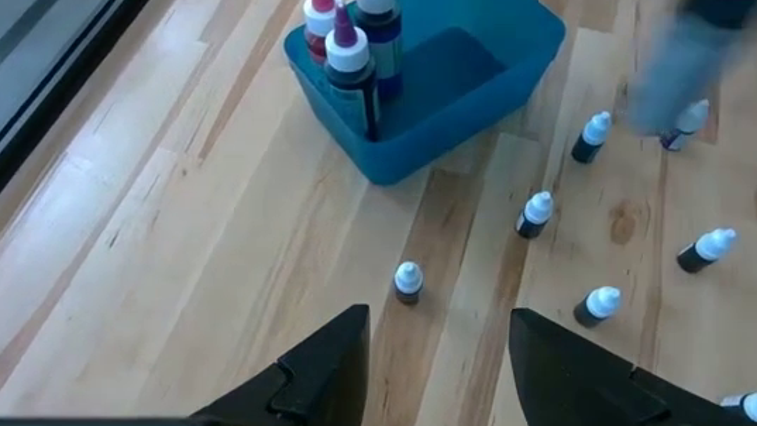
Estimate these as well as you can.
Should the hand be moved left or right to match up with the blue-topped bottle at x=370, y=19? Left.
right shift needed to reach the dark food coloring bottle at x=711, y=247? (yes/no) Yes.
How far is the dark food coloring bottle at x=711, y=247 in front of your fingers, counting only the direction they point? A rough figure will do. Write numbers in words. One hundred ninety millimetres.
What is the vertical displacement of the blue-topped bottle at x=370, y=19 from the gripper axis in the end effector's frame? A rough figure will do. Write numbers in words. Up by one hundred millimetres.
Estimate the distance between the camera and the blue-topped bottle at x=370, y=19. A rough figure will do. Write numbers in words. Three hundred twenty-five millimetres.
